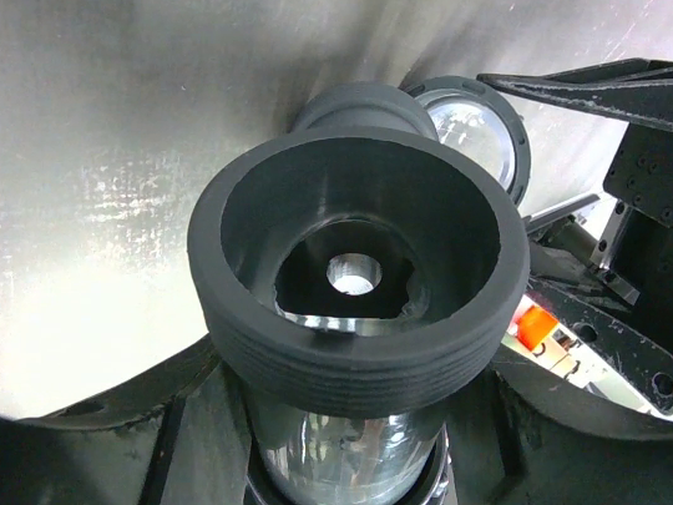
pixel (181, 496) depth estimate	3 inches
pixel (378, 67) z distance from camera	7 inches
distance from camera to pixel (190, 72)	6 inches
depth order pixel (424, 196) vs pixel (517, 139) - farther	Pixel (517, 139)
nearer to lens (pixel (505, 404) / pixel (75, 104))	Pixel (505, 404)
